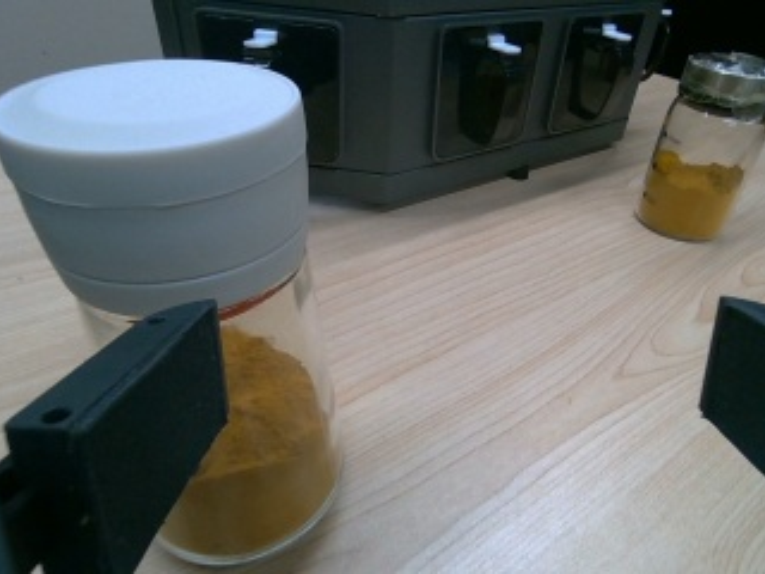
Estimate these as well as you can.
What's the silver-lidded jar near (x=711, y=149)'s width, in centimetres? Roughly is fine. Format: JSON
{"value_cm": 6}

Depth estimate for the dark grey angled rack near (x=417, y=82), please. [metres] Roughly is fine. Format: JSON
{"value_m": 0.32}

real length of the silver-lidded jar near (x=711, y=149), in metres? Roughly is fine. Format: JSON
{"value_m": 0.11}

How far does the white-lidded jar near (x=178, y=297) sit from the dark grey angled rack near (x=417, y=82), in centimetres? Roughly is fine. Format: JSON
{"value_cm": 25}

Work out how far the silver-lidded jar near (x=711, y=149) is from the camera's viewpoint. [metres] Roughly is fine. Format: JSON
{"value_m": 0.31}

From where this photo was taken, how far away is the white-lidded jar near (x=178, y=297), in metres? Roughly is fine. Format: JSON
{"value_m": 0.11}

